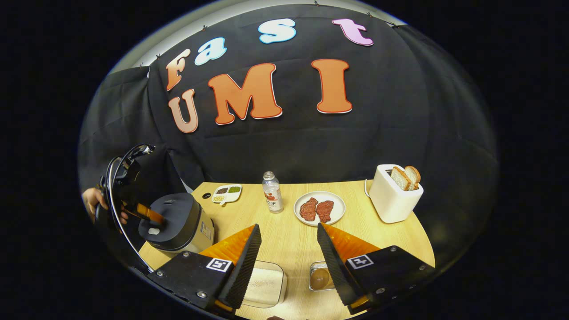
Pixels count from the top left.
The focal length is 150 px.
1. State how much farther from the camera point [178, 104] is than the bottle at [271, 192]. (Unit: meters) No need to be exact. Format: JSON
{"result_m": 0.13}
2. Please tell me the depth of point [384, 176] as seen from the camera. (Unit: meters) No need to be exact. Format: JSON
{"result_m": 0.41}
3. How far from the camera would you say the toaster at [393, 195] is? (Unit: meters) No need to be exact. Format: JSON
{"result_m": 0.33}
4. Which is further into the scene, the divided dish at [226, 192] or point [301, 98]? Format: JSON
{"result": "divided dish at [226, 192]"}
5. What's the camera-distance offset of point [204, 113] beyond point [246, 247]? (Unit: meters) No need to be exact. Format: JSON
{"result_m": 0.54}
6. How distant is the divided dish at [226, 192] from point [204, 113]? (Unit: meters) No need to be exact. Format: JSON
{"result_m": 0.49}
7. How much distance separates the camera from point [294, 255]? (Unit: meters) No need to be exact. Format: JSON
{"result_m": 0.34}
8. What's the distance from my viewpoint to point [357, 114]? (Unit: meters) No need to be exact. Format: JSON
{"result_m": 0.55}
